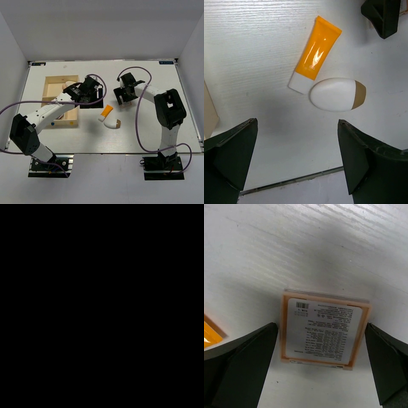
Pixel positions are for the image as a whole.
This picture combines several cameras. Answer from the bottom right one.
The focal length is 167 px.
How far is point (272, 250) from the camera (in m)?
0.121
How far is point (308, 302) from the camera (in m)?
0.129
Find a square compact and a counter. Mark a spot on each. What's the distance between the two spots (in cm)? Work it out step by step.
Square compact: at (323, 331), depth ≈ 14.1 cm
Counter: at (395, 255), depth ≈ 12.3 cm
Offset in the image plane ≈ 8.0 cm
Depth offset = 14.1 − 12.3 = 1.8 cm
Straight-line distance = √(offset in the image plane² + depth offset²) = √(8.0² + 1.8²) = 8.2 cm
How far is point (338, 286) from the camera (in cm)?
13.3
